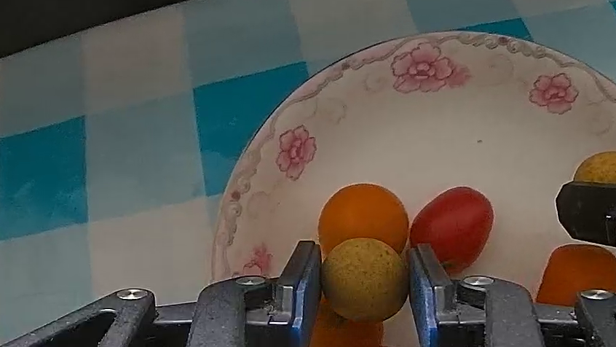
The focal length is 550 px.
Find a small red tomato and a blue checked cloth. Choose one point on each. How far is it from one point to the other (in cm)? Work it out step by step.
Small red tomato: pixel (453, 222), depth ≈ 18.8 cm
Blue checked cloth: pixel (73, 166), depth ≈ 22.8 cm
Offset in the image plane ≈ 16.8 cm
Depth offset = 22.8 - 18.8 = 4.0 cm
Distance = √(offset in the image plane² + depth offset²) = √(16.8² + 4.0²) = 17.3 cm
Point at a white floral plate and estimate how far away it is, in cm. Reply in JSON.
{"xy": [502, 117], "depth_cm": 22.8}
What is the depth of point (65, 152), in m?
0.231
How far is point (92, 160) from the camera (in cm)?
22.9
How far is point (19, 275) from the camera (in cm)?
20.0
